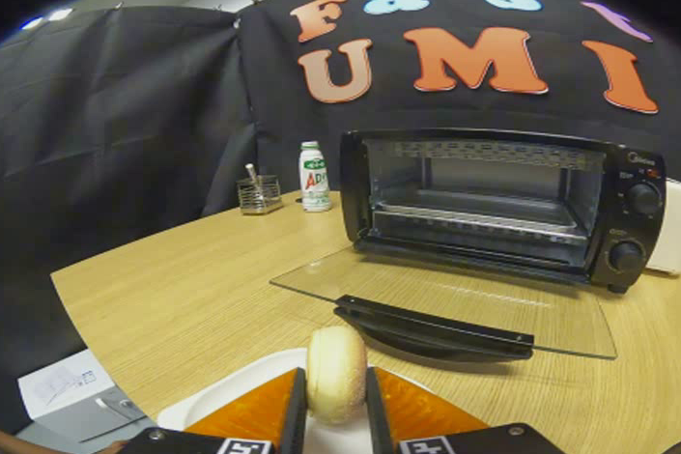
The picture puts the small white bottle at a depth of 731 mm.
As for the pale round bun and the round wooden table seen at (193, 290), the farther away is the round wooden table.
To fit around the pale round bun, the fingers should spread 26 mm.
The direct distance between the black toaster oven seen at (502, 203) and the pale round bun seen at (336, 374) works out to 381 mm.
